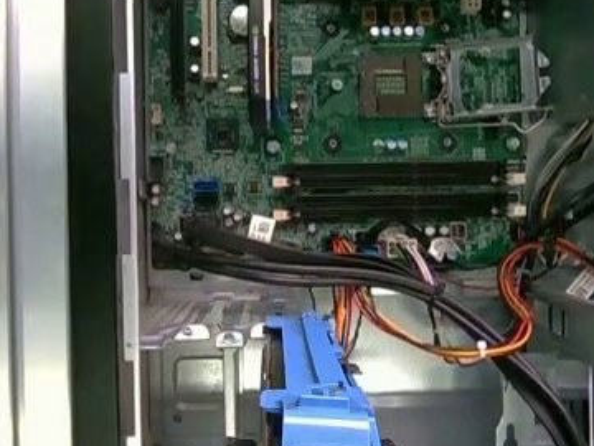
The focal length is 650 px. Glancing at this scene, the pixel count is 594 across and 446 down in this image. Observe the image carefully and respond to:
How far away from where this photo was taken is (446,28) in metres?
0.427

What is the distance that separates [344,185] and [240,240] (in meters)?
0.096

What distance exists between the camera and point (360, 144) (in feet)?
1.402

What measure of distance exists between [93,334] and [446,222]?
24.5 centimetres

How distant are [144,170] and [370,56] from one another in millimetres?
164

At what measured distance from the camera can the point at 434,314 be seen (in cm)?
38.0

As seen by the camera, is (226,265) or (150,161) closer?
(226,265)

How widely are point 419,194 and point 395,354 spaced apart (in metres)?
0.111

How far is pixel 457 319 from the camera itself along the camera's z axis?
0.365m

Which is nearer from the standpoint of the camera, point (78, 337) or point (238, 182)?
point (78, 337)

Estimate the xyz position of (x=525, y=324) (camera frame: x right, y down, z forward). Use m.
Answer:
(0.125, 0.056, 0.362)

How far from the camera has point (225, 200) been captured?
42.2 centimetres

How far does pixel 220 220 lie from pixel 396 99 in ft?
0.454

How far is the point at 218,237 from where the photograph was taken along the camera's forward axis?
358 mm

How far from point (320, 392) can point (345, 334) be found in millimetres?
232

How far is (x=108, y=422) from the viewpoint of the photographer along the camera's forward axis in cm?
26.7

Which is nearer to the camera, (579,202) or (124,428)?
(124,428)

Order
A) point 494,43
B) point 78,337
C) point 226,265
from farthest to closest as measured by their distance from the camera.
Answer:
point 494,43 > point 226,265 > point 78,337

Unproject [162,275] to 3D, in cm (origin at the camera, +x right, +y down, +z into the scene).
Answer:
(-8.9, 3.4, 42.9)

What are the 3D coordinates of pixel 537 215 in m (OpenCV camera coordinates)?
(0.153, -0.005, 0.422)

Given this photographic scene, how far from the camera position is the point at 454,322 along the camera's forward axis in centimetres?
37.7

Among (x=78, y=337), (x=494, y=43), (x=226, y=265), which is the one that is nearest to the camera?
(x=78, y=337)

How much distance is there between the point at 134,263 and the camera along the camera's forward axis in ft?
0.898
